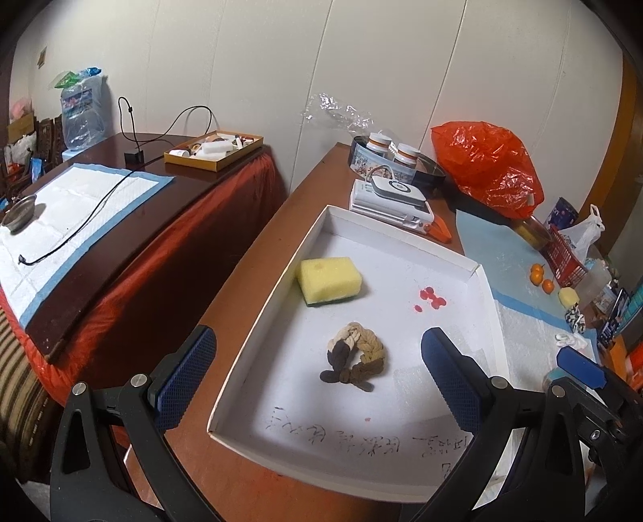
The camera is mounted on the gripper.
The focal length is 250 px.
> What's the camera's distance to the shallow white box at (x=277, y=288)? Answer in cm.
That's 21.5 centimetres.
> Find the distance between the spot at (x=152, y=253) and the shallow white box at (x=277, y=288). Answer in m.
0.299 metres
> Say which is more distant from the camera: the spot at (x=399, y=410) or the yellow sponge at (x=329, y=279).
Farther: the yellow sponge at (x=329, y=279)
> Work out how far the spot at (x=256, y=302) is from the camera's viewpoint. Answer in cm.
It's roughly 24.0 centimetres from the lens.
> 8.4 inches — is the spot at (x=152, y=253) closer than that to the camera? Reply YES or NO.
NO
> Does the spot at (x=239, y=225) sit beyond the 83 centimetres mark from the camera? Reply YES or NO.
NO
